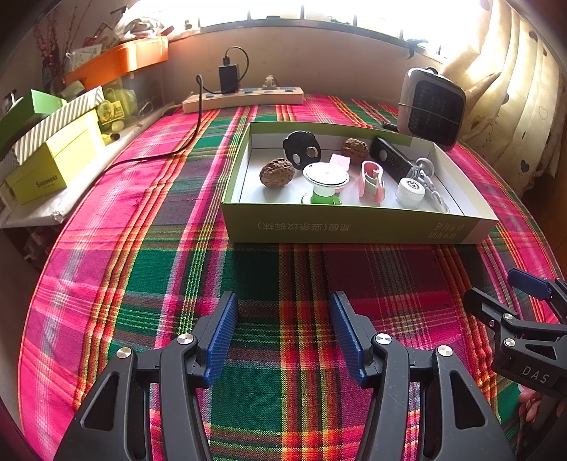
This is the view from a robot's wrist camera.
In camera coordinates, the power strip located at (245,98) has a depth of 37.0 cm.
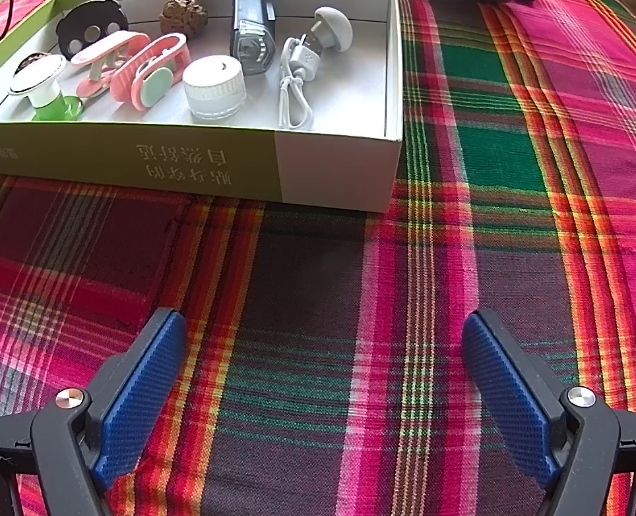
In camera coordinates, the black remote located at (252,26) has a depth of 16.5 cm.
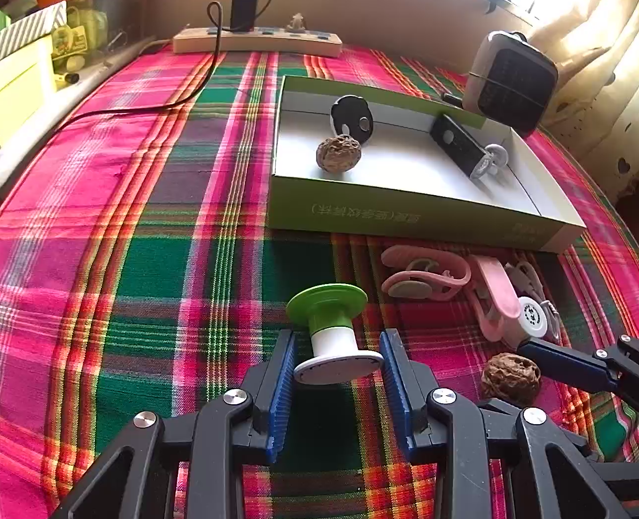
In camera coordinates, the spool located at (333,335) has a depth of 10.9 cm.
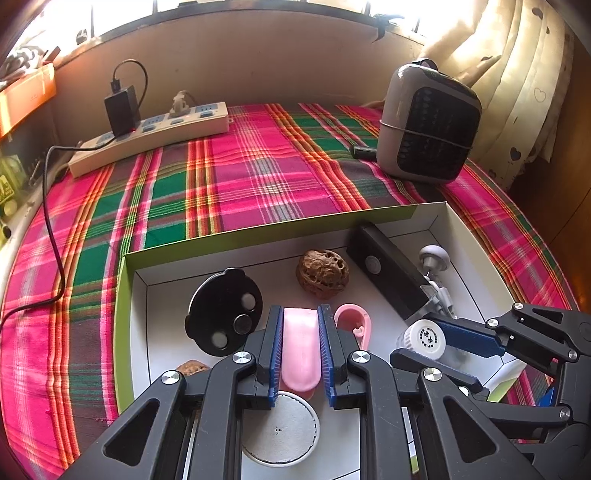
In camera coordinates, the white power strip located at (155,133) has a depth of 24.8 cm.
